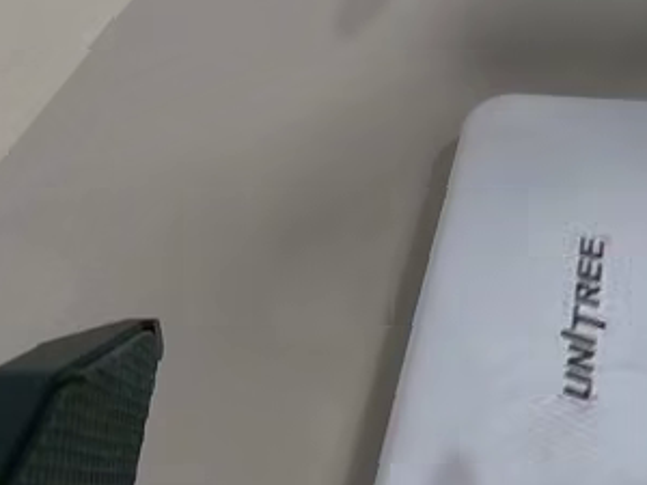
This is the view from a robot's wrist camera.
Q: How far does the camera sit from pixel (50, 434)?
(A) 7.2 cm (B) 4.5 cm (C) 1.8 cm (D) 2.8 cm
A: (A) 7.2 cm
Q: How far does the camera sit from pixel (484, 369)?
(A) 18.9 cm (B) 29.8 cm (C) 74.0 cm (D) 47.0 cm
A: (A) 18.9 cm
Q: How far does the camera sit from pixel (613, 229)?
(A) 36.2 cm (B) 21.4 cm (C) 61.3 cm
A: (B) 21.4 cm
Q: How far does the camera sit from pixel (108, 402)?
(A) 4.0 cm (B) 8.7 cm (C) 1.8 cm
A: (B) 8.7 cm
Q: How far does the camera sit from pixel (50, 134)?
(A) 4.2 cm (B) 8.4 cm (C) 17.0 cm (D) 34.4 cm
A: (D) 34.4 cm
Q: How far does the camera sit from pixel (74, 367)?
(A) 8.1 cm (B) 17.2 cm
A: (A) 8.1 cm
